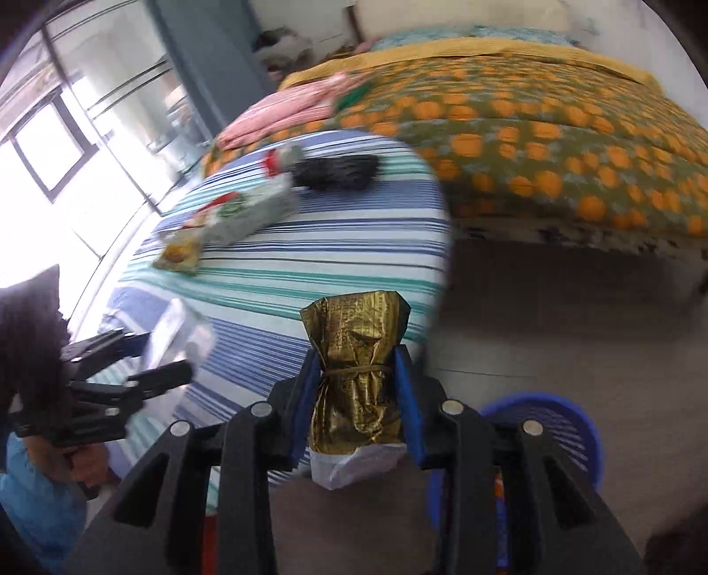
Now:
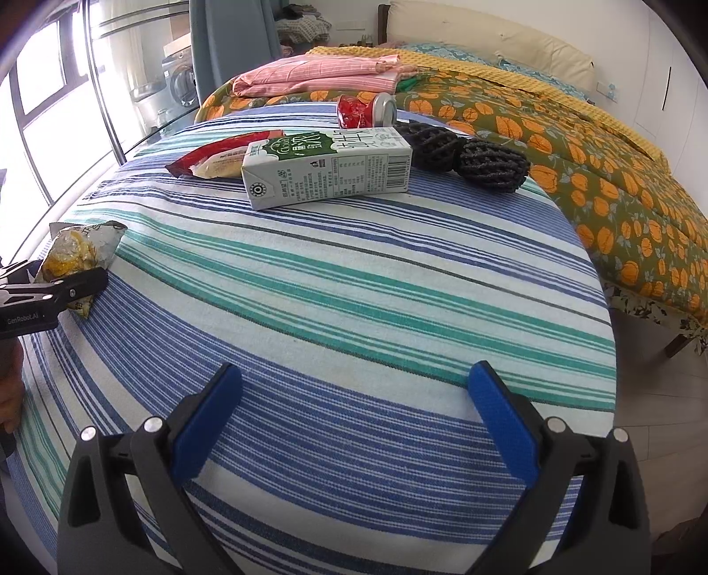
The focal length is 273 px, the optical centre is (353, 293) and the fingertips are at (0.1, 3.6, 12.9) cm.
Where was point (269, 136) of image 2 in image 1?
[226, 199]
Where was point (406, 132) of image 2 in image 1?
[294, 172]
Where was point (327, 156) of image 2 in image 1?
[247, 210]
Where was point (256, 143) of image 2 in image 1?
[216, 207]
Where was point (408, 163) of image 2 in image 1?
[293, 195]
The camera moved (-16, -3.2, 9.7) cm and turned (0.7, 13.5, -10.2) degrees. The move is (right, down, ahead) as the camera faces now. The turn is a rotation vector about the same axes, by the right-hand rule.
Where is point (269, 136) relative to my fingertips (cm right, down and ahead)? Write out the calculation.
Match in image 1: (226, 199)
Lens distortion: too large to triangulate
Depth ~ 22.1 cm
Right of the camera ~ -8.0 cm
Down from the camera ~ -15.0 cm
Offset = (right, down, depth) - fingertips = (-8.0, -15.0, 22.1) - (0.1, 3.6, 12.9) = (-8.1, -18.6, 9.2) cm
Between the fingers? no
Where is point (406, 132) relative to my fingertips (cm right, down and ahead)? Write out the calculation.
Match in image 1: (294, 172)
Lens distortion: too large to triangulate
Depth ~ 19.9 cm
Right of the camera ~ 4.5 cm
Down from the camera ~ -13.7 cm
Offset = (right, down, depth) - fingertips = (4.5, -13.7, 19.9) - (0.1, 3.6, 12.9) = (4.4, -17.3, 7.0) cm
Between the fingers? no
